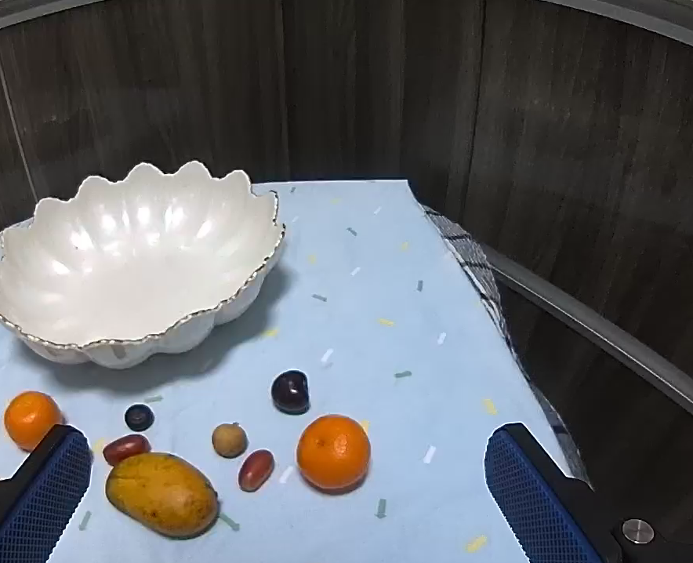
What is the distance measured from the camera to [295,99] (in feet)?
2.52

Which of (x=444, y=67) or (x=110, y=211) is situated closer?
(x=110, y=211)

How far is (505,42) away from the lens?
448mm

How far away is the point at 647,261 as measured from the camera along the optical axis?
422mm

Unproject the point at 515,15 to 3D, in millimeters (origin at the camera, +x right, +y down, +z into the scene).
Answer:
(181, -270, 423)

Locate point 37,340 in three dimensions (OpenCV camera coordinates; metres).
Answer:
(-0.215, 0.042, 0.287)

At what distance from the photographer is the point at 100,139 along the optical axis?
60.9 cm

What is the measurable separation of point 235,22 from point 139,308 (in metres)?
0.49

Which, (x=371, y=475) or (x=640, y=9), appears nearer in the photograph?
(x=371, y=475)

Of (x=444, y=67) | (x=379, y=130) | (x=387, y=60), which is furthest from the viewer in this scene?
(x=379, y=130)

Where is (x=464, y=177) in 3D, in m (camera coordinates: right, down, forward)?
(0.147, -0.127, 0.576)

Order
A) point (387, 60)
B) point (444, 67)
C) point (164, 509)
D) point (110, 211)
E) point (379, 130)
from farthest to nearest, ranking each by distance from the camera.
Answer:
point (379, 130) > point (387, 60) > point (444, 67) > point (110, 211) > point (164, 509)

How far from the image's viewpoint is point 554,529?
0.08 meters

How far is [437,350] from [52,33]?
1.952 feet

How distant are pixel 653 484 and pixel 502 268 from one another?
0.35 meters

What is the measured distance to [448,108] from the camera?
1.795 ft

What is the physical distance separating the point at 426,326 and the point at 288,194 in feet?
0.90

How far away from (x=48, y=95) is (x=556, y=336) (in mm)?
723

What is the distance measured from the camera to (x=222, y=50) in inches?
26.23

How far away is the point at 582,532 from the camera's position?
6.9cm

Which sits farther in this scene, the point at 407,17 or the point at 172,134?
the point at 172,134

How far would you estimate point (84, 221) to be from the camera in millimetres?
470

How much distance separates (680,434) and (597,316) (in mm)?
177
